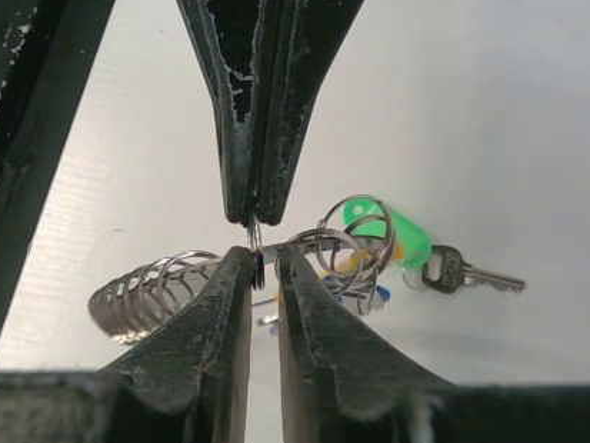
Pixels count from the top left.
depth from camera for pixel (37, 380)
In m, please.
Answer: 0.034 m
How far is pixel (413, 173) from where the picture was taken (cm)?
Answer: 32.7 cm
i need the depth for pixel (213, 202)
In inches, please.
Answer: 12.3 in
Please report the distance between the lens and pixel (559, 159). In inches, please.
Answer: 13.3 in
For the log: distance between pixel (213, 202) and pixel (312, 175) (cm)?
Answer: 5.3 cm
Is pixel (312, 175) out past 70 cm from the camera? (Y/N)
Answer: N
